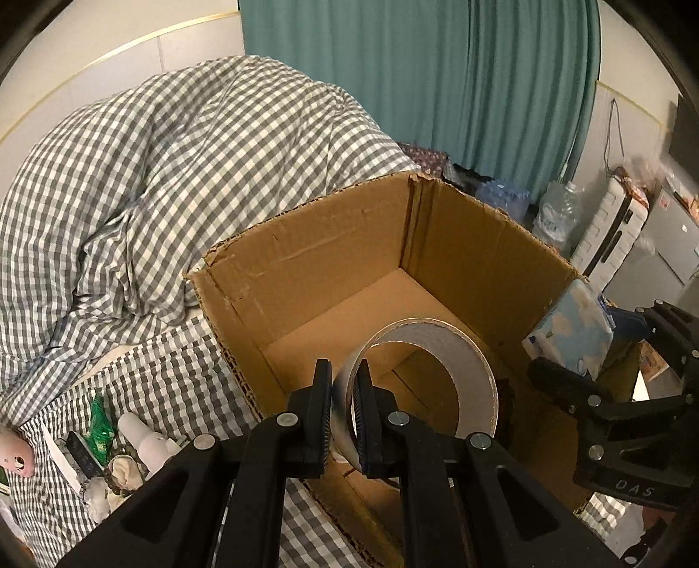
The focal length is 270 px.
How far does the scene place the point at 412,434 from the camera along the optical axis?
0.070 metres

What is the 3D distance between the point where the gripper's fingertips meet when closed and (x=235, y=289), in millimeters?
124

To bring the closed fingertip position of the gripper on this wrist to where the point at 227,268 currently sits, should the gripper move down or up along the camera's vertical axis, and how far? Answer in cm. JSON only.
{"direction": "up", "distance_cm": 5.8}

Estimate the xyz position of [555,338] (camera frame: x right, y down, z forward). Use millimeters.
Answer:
(107, 19, 100)

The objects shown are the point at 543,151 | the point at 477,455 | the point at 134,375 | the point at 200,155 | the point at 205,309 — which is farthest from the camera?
the point at 543,151

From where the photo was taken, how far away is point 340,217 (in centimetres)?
22.6

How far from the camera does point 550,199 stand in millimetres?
1110

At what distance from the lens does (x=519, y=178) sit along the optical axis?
4.868ft

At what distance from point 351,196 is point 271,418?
190 mm

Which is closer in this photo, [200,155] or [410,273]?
[200,155]

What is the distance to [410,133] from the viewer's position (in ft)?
4.990

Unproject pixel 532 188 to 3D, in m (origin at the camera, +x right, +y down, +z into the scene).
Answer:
(1.352, -0.772, 1.405)

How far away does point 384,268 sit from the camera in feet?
1.068

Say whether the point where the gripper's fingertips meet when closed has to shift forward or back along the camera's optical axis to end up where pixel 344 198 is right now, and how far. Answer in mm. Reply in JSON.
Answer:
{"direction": "forward", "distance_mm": 83}

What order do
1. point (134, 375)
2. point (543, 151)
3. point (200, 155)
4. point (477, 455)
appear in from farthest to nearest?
point (543, 151) > point (134, 375) > point (200, 155) > point (477, 455)

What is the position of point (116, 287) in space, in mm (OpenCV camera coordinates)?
(-269, -15, 244)

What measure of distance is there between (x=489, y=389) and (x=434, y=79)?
1915 millimetres

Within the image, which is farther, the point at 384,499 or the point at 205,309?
the point at 384,499

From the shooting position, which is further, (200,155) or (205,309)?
(200,155)

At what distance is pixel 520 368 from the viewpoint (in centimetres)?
23.3

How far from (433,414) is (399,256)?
0.190 metres

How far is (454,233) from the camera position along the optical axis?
0.238m

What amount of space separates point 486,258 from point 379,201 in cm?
11.3

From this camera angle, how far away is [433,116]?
1455 millimetres

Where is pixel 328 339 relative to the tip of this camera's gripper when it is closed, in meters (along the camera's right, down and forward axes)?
(-0.011, 0.009, 0.160)

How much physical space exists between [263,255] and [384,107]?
61.38 inches

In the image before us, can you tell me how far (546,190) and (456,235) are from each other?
1571 millimetres
